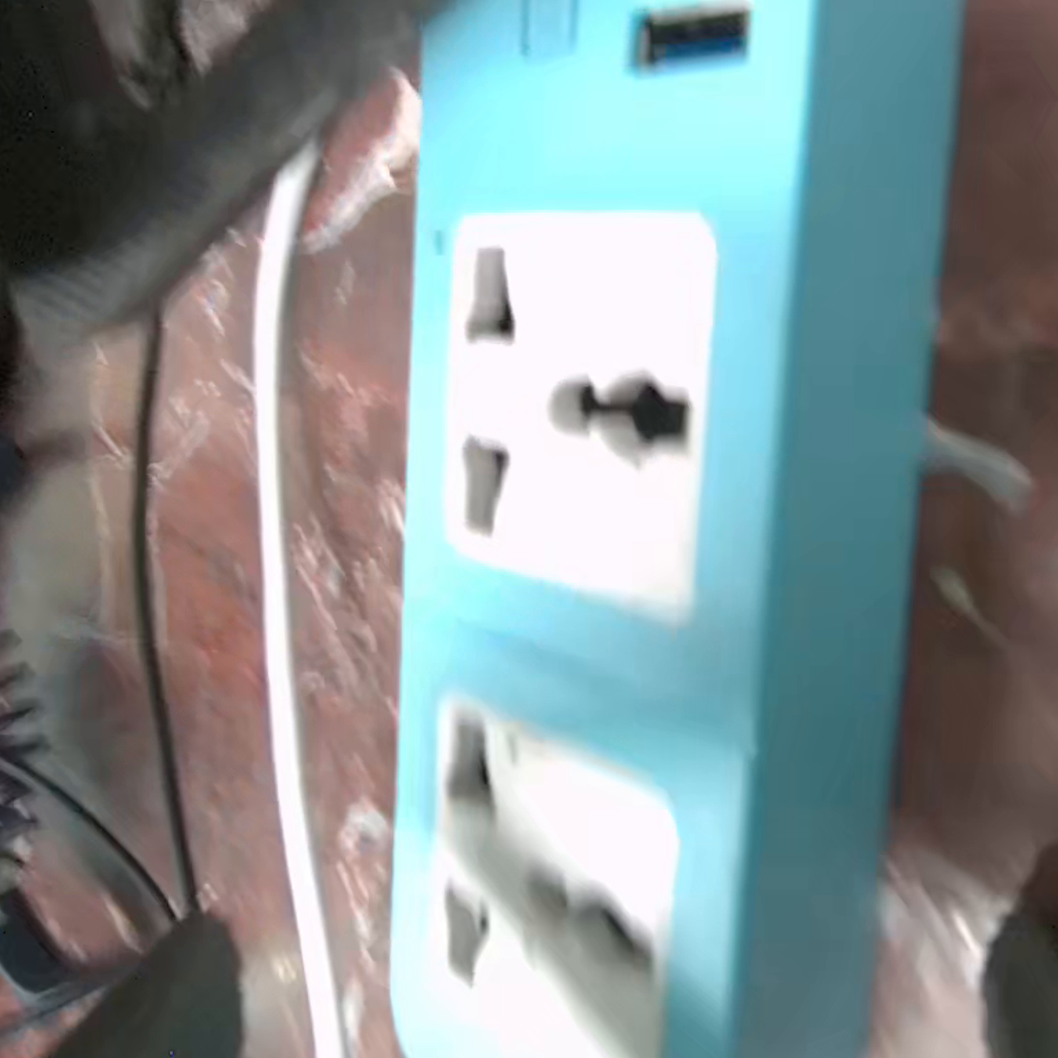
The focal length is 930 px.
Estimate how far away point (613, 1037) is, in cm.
9.0
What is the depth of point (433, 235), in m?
0.100
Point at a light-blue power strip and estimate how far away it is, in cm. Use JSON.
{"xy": [692, 71], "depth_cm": 8.0}
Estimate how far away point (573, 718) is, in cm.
9.1
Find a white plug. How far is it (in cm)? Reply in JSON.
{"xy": [582, 300], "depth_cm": 8.8}
